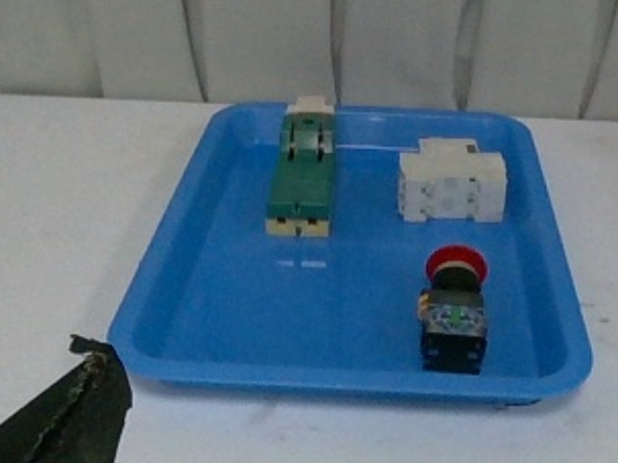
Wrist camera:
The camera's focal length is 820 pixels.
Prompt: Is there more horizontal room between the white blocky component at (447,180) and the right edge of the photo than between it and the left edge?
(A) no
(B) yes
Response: A

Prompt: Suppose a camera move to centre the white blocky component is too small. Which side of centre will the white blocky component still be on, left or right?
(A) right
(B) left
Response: A

